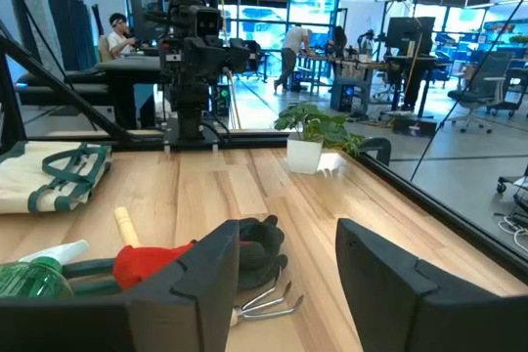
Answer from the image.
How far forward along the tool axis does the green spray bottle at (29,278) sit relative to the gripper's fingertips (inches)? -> About 4.1 in.
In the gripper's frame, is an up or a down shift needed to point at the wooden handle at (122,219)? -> You'd move down.
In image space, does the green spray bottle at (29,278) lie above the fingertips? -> No.
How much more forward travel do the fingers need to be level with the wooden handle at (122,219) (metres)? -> About 0.219 m, forward only.
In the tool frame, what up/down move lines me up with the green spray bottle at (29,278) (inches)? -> Go 4.0 in down.
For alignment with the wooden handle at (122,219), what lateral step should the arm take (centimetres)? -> 16.6 cm left, more or less.
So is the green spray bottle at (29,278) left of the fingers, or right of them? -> Left.
